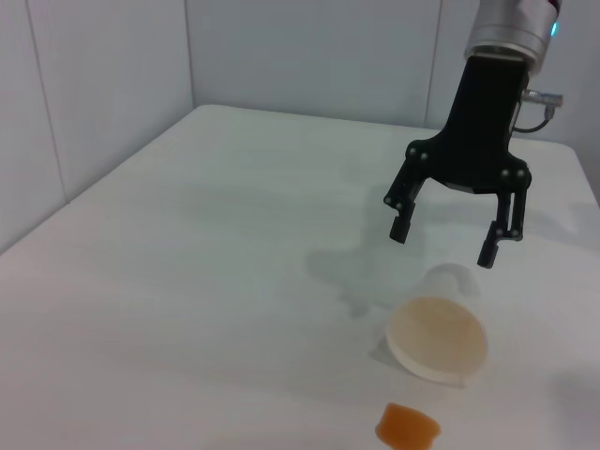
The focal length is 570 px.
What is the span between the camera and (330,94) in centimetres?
88.4

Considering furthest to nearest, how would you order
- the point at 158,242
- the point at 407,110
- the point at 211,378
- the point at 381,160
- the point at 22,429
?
the point at 407,110
the point at 381,160
the point at 158,242
the point at 211,378
the point at 22,429

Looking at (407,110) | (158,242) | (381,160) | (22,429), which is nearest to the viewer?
(22,429)

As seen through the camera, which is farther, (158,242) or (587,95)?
(587,95)

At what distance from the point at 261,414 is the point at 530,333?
0.238 metres

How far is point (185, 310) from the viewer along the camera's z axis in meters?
0.482

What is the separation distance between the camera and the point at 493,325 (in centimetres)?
48.4

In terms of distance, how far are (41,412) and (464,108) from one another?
36.3 centimetres

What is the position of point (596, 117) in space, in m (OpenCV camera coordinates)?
(0.426, -0.155, 0.811)

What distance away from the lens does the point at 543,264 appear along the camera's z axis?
0.568 meters

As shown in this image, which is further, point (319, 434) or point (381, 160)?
point (381, 160)

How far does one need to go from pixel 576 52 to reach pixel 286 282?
54.4cm

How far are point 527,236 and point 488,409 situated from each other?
0.871 feet

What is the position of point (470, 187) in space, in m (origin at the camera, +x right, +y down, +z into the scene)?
(0.131, -0.030, 0.425)

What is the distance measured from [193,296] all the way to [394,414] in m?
0.200

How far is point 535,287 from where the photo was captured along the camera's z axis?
53.4cm

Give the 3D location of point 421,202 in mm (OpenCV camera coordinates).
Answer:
(151, -30, 675)

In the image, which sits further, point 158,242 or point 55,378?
point 158,242

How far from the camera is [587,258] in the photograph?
0.581 metres

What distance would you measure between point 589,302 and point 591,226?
6.00 inches

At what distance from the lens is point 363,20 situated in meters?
0.819

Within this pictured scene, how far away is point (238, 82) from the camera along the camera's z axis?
90.7cm

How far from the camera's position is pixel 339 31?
83.3 centimetres
